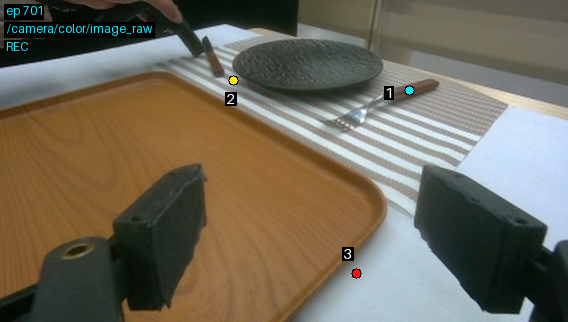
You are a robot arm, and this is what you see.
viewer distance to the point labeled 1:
356 mm
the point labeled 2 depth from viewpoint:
413 mm
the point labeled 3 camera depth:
175 mm
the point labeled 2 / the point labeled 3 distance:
320 mm
